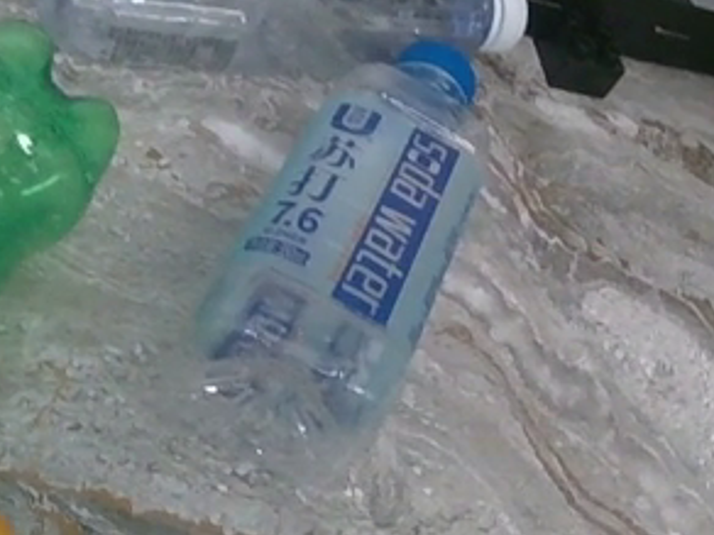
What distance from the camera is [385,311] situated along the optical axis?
9.76 inches

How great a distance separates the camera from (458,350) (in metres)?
0.323

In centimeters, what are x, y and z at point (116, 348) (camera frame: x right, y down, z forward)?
(-6.6, 2.2, 28.0)

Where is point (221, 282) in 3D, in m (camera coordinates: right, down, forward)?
(-0.033, 0.003, 0.248)

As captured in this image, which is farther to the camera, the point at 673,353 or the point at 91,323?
the point at 673,353

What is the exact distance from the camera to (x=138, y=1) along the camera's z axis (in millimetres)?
304

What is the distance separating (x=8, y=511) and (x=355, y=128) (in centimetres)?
13.4

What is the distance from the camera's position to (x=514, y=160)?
389 millimetres

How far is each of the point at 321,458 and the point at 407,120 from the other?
10.3 centimetres

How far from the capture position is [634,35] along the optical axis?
452mm

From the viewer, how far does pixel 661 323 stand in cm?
36.6

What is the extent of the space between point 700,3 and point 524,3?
11.8cm

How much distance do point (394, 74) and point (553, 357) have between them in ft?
0.374

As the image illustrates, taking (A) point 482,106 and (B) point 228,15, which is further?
(A) point 482,106

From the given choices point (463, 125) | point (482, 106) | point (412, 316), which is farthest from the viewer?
point (482, 106)

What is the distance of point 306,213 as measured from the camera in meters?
0.257

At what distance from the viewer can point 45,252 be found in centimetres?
28.9
